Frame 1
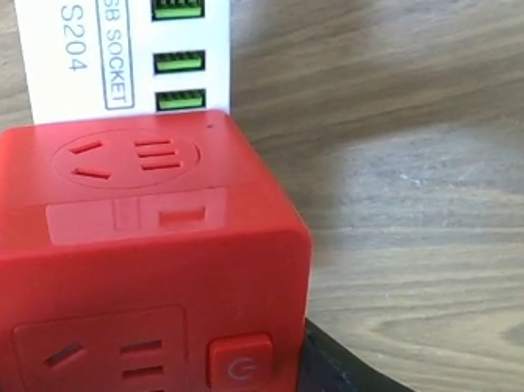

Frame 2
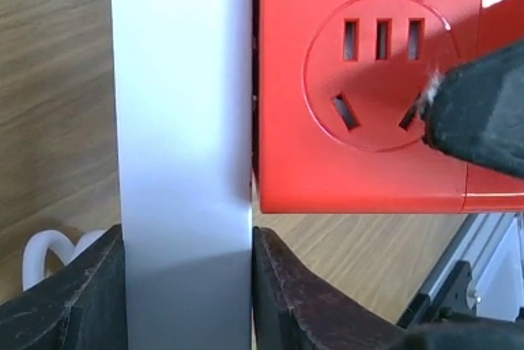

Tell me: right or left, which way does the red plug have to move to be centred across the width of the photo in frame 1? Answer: right
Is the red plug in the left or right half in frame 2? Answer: right
